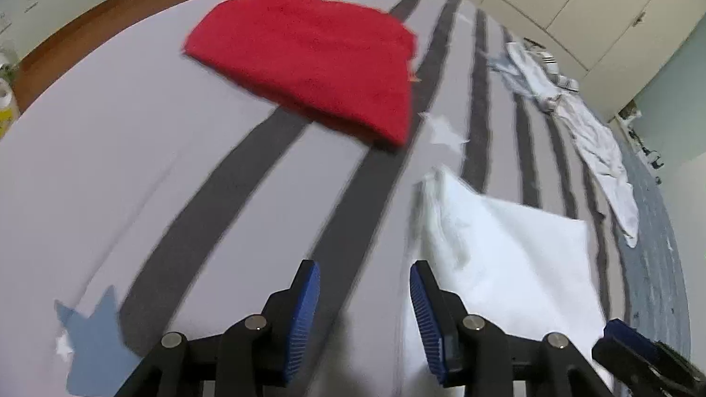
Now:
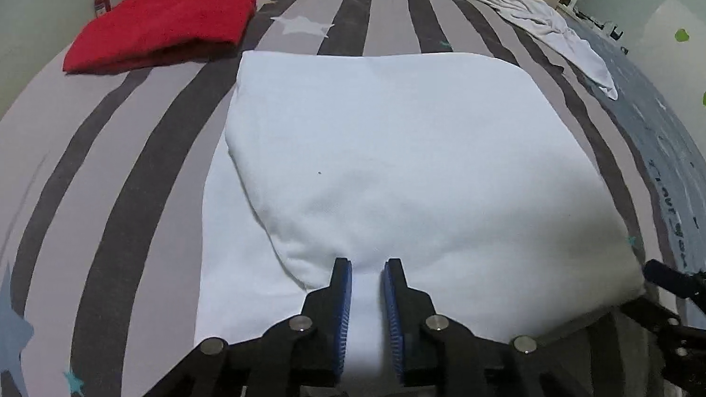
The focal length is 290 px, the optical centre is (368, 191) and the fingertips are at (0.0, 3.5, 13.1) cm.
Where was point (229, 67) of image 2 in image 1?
[390, 164]
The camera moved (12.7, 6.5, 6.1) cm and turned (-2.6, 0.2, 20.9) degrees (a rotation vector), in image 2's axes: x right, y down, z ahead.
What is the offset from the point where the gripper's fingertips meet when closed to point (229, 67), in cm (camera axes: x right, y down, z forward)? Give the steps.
In image 1: (390, 164)
Lens distortion: too large to triangulate
Depth ≈ 20.9 cm
Right of the camera ≈ -11.8 cm
Down from the camera ≈ -10.6 cm
Offset = (right, down, depth) - fingertips = (-11.8, -10.6, 20.9) - (0.0, 3.5, 13.1) = (-11.8, -14.1, 7.8) cm
If I closed now, would that point be between the fingertips? no
